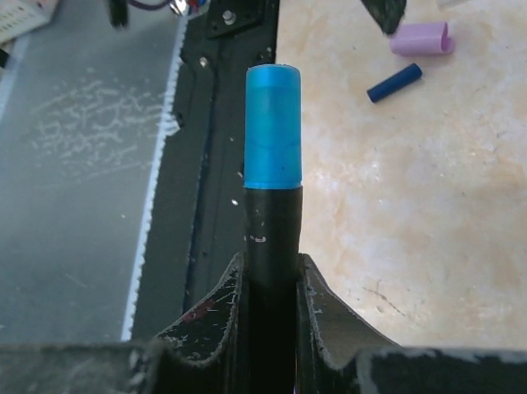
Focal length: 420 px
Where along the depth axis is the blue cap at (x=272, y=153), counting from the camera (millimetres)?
108
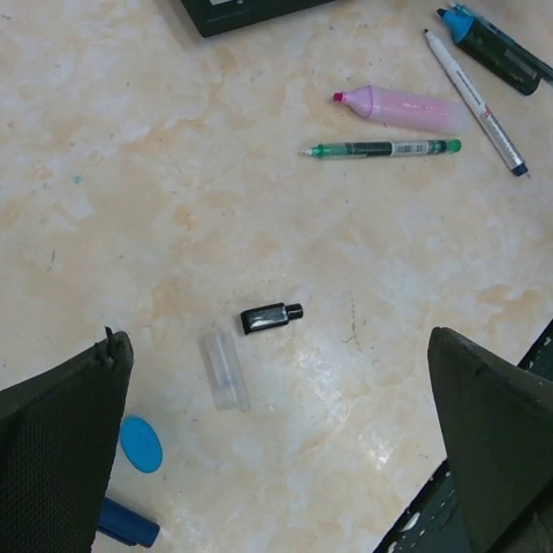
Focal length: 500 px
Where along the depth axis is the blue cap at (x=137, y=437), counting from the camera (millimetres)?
219
